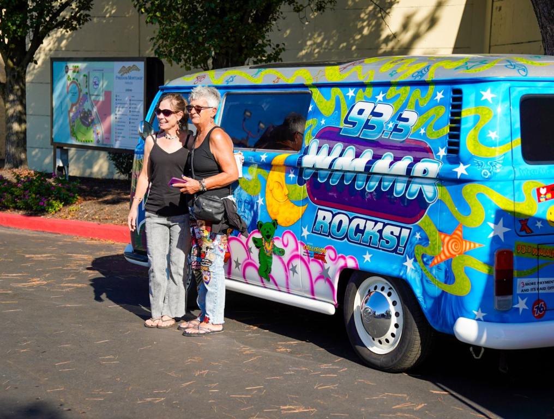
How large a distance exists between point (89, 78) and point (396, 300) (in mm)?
9852

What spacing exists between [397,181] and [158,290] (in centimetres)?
236

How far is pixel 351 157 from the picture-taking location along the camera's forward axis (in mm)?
5648

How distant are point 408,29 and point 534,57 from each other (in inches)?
392

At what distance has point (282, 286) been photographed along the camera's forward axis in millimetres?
6281

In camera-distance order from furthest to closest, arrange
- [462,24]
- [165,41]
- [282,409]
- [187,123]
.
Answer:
[462,24], [165,41], [187,123], [282,409]

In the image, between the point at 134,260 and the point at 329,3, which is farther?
the point at 329,3

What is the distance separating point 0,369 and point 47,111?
1429cm

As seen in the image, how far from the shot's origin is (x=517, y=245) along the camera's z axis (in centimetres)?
488

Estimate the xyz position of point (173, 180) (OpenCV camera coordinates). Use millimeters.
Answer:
(-777, -214, 6090)

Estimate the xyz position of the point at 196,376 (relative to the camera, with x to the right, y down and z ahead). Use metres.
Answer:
(-0.54, 1.11, 5.44)

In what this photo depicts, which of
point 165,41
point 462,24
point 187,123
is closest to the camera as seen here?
point 187,123

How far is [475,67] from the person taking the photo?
502 centimetres

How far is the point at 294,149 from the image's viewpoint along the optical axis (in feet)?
20.3

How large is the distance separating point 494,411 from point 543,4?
5.45 metres

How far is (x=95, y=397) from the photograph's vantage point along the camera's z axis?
4.97 meters

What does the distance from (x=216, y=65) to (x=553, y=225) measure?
8.11 m

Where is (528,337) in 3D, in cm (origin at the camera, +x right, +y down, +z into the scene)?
(150, 76, 486)

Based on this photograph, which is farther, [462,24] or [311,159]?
[462,24]

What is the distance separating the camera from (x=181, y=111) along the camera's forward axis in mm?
6586

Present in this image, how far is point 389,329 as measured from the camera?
5516 millimetres

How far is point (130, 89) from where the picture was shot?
43.3 feet

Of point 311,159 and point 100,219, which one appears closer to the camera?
point 311,159
